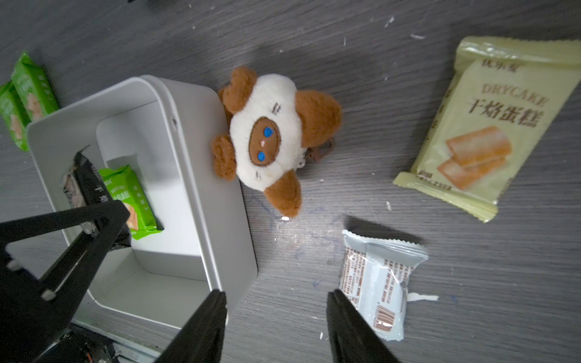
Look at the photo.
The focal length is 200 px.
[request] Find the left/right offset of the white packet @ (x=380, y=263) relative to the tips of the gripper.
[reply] right 68 mm
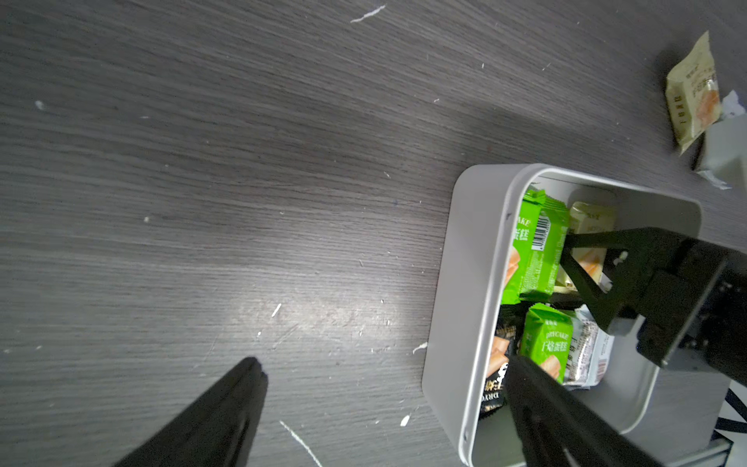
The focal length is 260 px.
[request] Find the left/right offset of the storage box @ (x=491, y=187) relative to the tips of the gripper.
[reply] right 67 mm
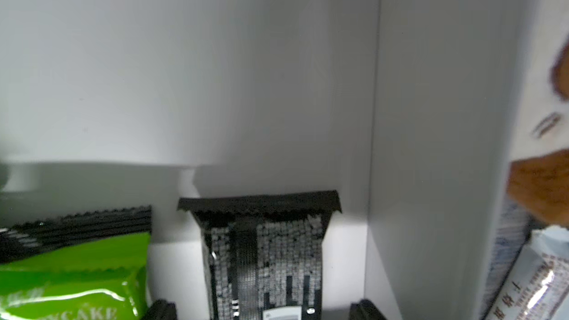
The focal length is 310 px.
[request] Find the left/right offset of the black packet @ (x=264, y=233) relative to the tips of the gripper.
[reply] left 3 mm
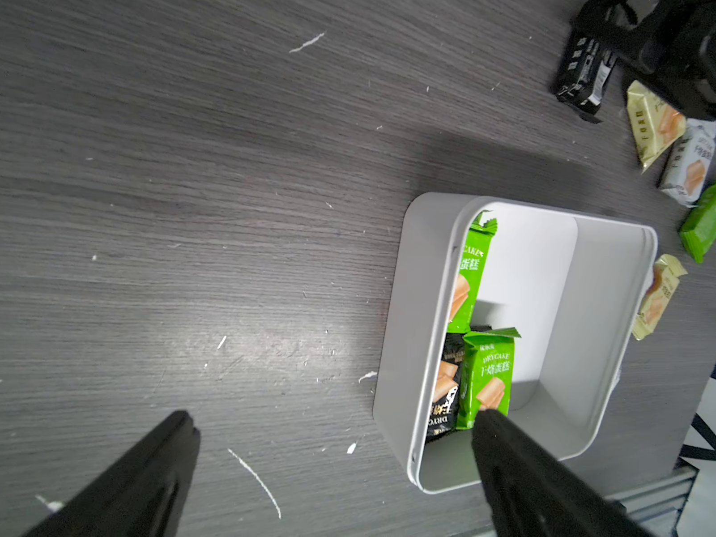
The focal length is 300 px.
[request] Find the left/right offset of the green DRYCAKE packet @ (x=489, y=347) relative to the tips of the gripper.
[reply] right 123 mm
